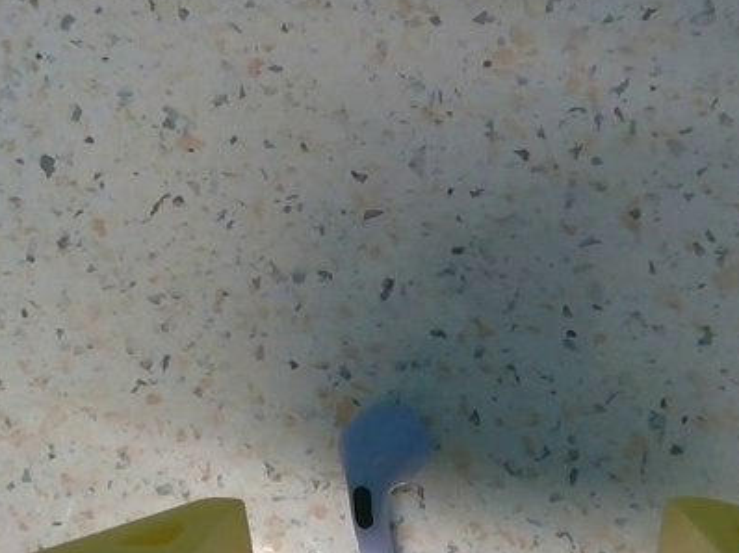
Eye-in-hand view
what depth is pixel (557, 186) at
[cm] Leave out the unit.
13.1

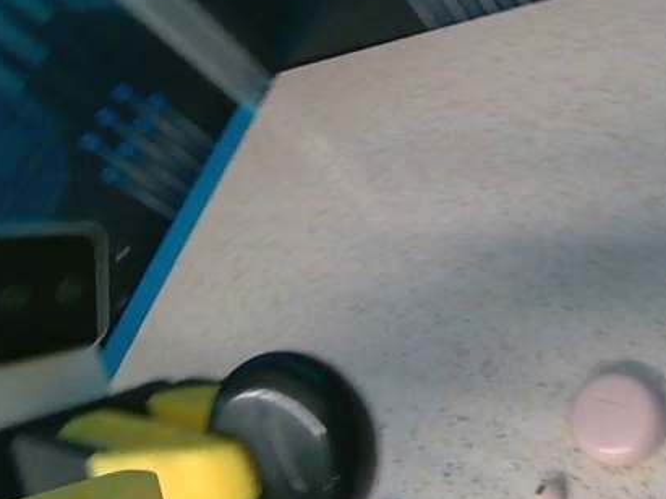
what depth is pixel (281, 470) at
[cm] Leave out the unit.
15.7

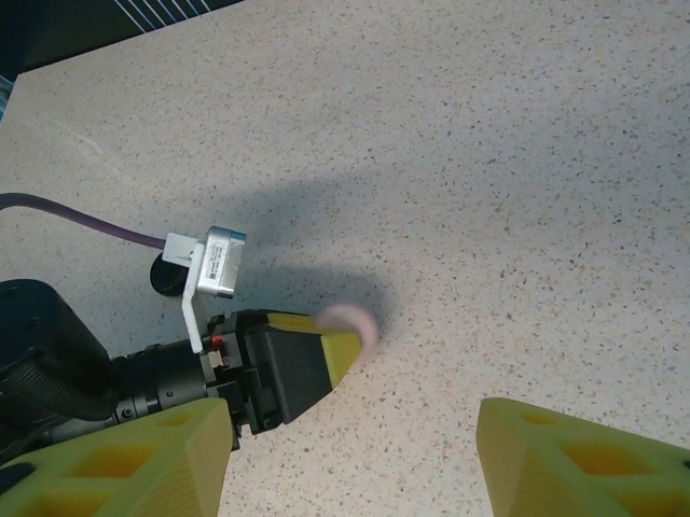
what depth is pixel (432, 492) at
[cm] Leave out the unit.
28.2

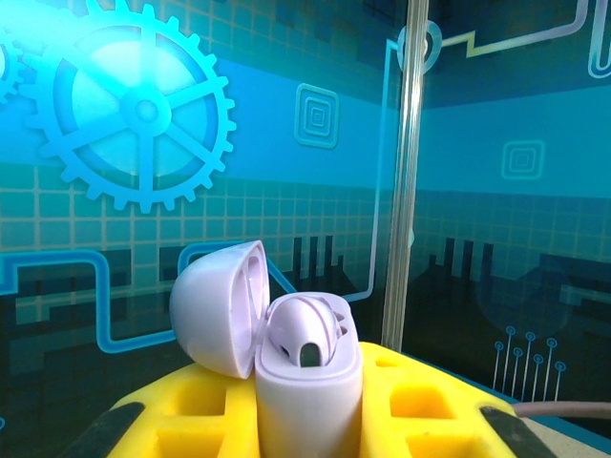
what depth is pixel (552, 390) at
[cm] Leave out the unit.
69.6

